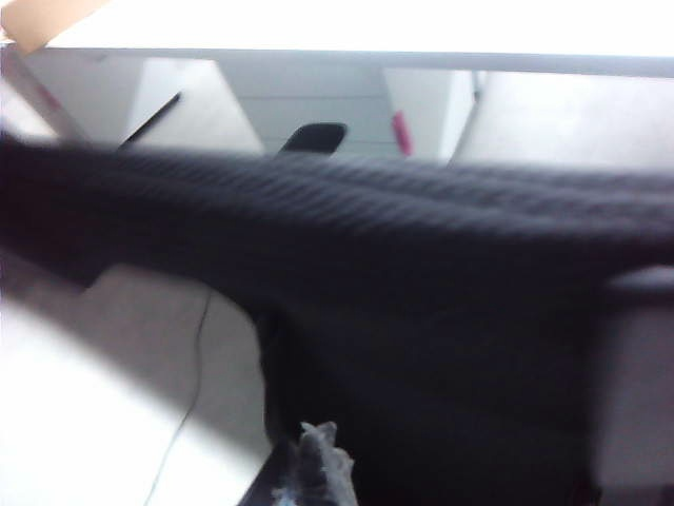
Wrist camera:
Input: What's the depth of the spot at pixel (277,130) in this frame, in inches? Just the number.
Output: 49.9
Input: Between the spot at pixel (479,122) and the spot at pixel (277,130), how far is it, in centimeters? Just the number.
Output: 69.4
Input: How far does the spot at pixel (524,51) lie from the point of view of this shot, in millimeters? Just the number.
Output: 462
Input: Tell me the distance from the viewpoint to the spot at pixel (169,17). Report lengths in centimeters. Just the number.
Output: 83.2
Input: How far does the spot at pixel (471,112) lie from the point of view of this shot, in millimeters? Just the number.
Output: 1581
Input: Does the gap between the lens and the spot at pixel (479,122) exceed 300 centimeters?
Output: No
